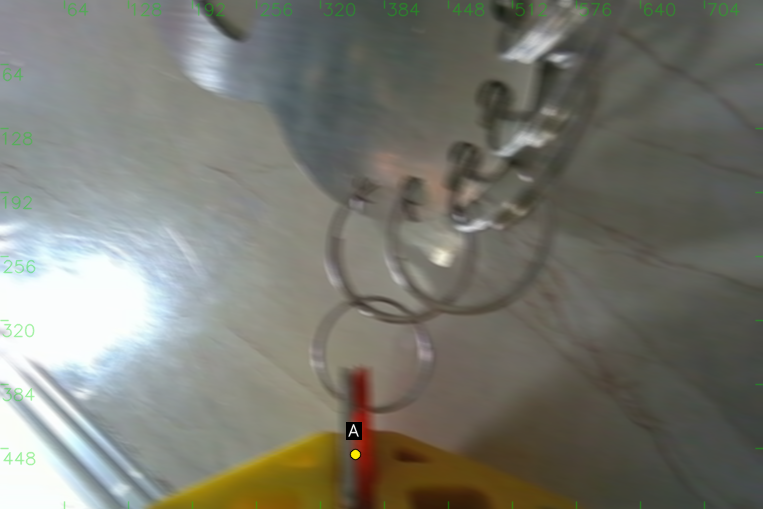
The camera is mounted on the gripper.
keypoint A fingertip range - 2.0 cm
